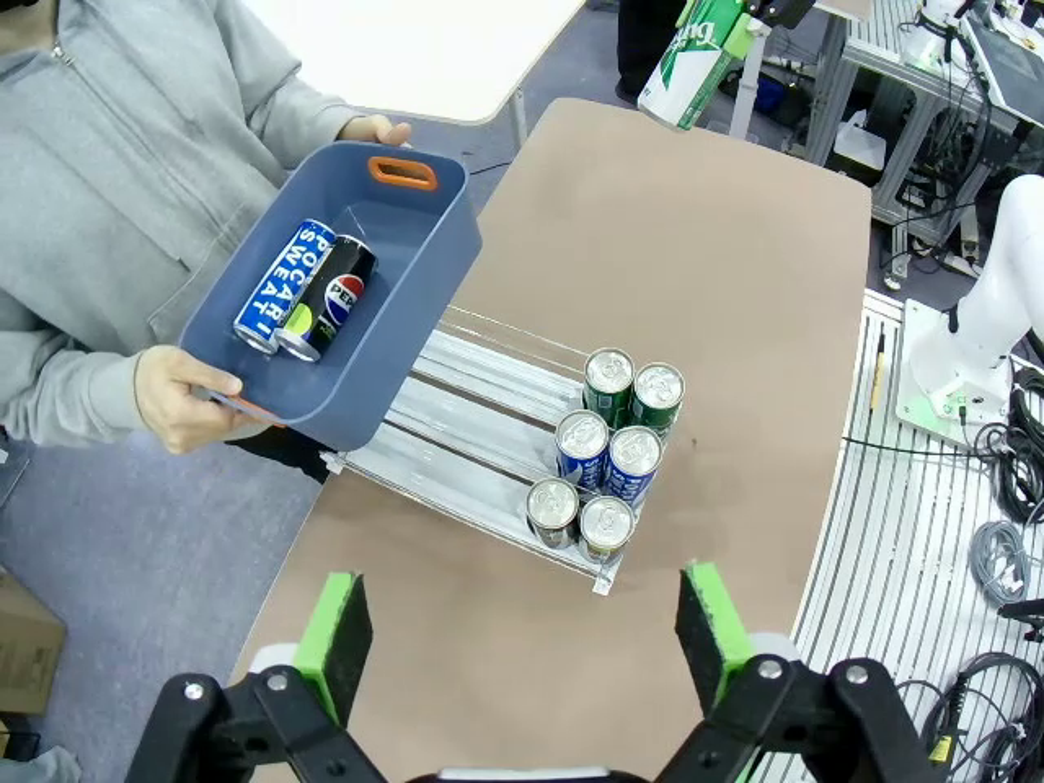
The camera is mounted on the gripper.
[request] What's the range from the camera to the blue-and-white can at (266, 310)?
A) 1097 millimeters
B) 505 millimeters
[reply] B)
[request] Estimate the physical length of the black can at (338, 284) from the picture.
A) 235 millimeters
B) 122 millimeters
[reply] B)
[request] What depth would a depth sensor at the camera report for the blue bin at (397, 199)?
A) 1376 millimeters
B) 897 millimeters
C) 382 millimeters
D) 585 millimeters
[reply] D)
